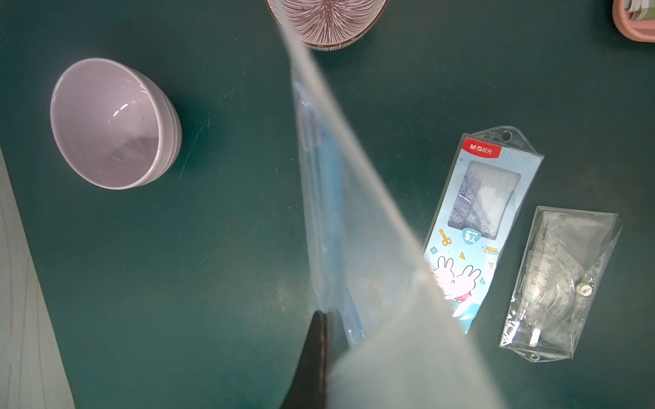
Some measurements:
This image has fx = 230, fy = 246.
(1) Quick one: depth of the surface at (237, 225)? In m, please. Leave out the unit.
Solution: 0.30
(2) Quick one: depth of the surface at (96, 224)? In m, please. Leave out the unit.
Solution: 0.32
(3) Quick one: depth of the surface at (343, 76)? In m, please. Leave out the unit.
Solution: 0.25
(4) Quick one: depth of the surface at (311, 34)? In m, please. Leave out the unit.
Solution: 0.22
(5) Quick one: depth of the surface at (177, 38)? In m, please. Leave out the unit.
Solution: 0.26
(6) Quick one: depth of the surface at (205, 123)? In m, please. Leave out the unit.
Solution: 0.28
(7) Measure the straight-line distance from the surface at (237, 225) to the surface at (493, 84). In m, please. Leave out the unit.
Solution: 0.33
(8) How far off is the surface at (343, 76) from the surface at (205, 123)? In m, please. Leave out the unit.
Solution: 0.17
